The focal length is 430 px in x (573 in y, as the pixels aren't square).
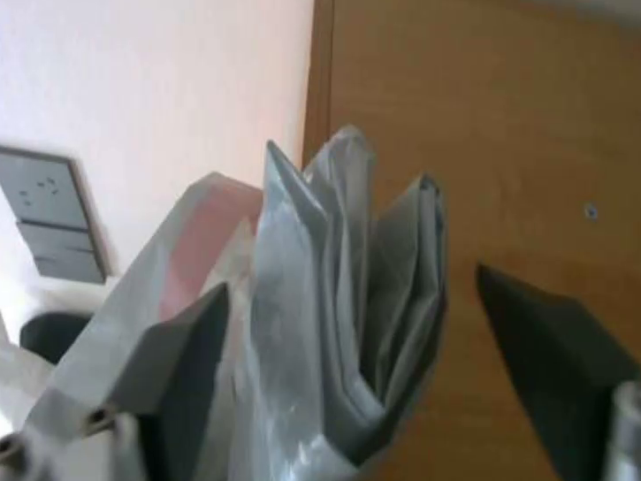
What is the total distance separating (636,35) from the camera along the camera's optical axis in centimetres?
33.8

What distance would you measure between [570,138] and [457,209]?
10.1 cm

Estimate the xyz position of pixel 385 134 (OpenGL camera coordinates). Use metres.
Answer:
(0.034, 0.042, -0.228)

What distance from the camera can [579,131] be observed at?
262 mm

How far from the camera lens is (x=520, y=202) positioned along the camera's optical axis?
0.22 meters

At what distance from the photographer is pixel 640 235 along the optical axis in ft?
0.74

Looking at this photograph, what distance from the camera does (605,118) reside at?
0.897ft

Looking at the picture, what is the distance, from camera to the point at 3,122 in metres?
0.43

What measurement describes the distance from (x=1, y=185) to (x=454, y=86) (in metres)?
0.50

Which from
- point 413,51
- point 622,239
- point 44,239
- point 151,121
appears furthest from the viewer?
point 44,239

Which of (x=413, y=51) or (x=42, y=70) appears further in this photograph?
(x=42, y=70)

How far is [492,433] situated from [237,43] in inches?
12.06

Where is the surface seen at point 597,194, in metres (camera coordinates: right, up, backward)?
(0.154, 0.019, -0.237)

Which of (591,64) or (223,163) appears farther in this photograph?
(223,163)

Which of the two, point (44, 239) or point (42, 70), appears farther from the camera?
point (44, 239)

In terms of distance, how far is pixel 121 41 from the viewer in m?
0.37

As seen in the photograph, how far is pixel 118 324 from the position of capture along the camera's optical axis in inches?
7.03

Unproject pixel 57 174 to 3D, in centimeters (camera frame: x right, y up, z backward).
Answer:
(-29.1, 5.5, -47.0)

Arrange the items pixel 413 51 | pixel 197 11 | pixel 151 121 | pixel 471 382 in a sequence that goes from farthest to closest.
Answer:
pixel 151 121 > pixel 197 11 > pixel 413 51 > pixel 471 382

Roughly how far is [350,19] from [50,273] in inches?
20.20

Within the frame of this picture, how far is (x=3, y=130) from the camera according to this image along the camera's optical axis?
0.44 meters

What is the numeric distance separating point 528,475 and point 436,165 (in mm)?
118

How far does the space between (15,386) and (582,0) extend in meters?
0.76
